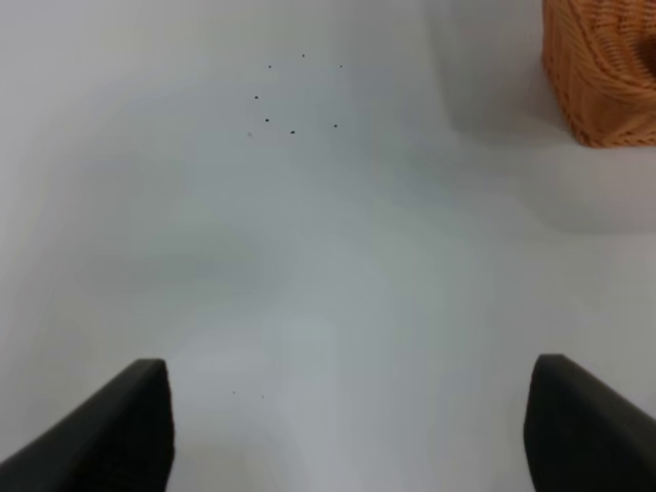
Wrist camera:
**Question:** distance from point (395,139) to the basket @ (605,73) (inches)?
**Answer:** 6.0 inches

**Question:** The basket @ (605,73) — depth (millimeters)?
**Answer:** 385 millimeters

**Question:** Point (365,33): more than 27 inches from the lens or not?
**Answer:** no

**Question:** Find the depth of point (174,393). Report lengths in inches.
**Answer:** 14.4 inches

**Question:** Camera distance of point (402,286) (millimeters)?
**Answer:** 412 millimeters

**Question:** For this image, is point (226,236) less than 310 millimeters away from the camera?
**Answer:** no

